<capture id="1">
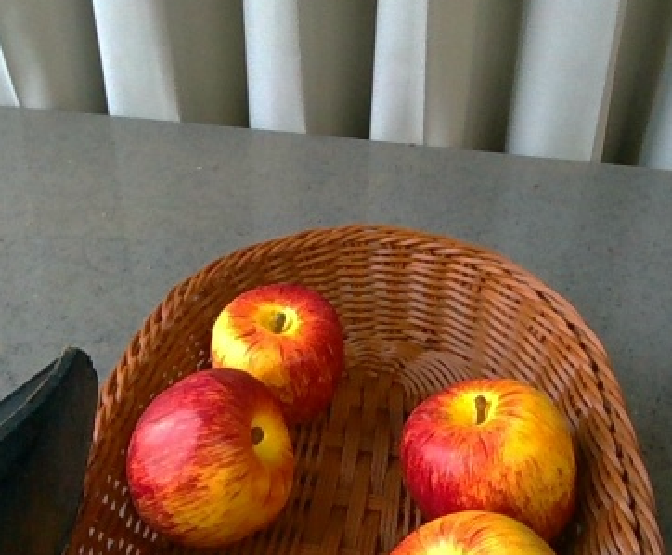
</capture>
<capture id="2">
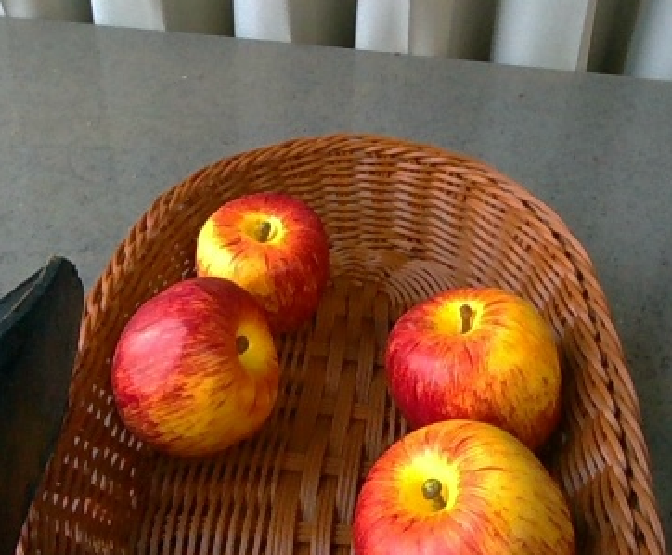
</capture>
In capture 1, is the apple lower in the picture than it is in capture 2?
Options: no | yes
yes
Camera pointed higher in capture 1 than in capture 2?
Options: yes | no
yes
